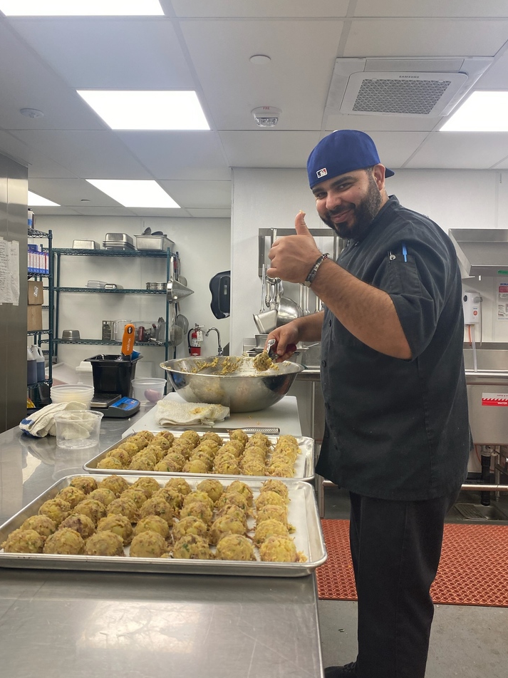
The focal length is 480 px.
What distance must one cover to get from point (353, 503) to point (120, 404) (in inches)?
38.3

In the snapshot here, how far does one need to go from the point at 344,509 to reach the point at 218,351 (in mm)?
3176

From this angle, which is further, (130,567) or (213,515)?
(213,515)

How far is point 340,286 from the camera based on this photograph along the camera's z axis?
1073 mm

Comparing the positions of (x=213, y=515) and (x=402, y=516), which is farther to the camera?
(x=402, y=516)

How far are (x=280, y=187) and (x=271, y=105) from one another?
127 cm

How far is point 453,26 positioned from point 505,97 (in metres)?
0.86

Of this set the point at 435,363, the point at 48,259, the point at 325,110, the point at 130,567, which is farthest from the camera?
the point at 48,259

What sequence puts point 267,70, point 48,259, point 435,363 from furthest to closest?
point 48,259 > point 267,70 > point 435,363

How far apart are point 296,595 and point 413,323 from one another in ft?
1.93

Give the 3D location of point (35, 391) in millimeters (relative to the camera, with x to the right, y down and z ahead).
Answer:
(-2035, 482, 4500)

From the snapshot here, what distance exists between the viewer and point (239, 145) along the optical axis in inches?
136

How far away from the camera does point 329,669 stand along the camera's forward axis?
1.64 meters

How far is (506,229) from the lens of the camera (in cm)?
370

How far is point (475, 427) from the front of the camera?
10.3 feet

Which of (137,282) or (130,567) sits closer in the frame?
(130,567)

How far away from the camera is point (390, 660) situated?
1233 millimetres

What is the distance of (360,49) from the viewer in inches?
84.1

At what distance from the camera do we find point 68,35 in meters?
2.05

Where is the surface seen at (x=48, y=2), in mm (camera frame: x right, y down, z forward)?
(-803, -1311, 1855)

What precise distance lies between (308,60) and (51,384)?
3.94m

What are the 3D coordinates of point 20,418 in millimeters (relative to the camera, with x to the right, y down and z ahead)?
(-1960, 662, 4062)

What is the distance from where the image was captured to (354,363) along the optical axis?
1263mm
